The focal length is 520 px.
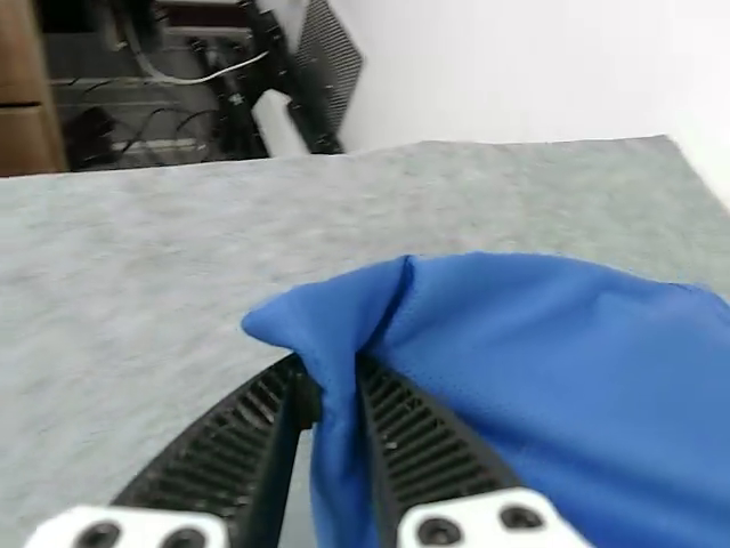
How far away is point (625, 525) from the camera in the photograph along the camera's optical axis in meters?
0.16

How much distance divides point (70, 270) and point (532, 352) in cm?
24.4

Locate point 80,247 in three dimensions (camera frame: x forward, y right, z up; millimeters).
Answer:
(295, -153, 13)

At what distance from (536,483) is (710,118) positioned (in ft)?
1.65

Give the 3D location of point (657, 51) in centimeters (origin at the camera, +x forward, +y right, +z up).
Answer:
(54.5, 32.0, 22.8)

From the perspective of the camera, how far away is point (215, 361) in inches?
10.98

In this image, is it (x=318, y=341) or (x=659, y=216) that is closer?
(x=318, y=341)

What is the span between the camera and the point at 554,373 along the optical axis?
0.17m

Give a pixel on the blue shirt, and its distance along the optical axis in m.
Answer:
(546, 364), 0.170 m

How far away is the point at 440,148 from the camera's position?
1.399ft

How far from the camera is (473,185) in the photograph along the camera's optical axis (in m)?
0.41

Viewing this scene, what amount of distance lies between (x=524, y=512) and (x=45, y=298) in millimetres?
271

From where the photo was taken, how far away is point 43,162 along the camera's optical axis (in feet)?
3.40

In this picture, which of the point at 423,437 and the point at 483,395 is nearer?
the point at 423,437

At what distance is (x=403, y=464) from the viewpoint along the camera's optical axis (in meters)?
0.10

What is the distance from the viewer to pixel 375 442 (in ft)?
0.33

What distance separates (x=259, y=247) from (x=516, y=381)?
0.20 meters

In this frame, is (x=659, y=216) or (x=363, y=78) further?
(x=363, y=78)
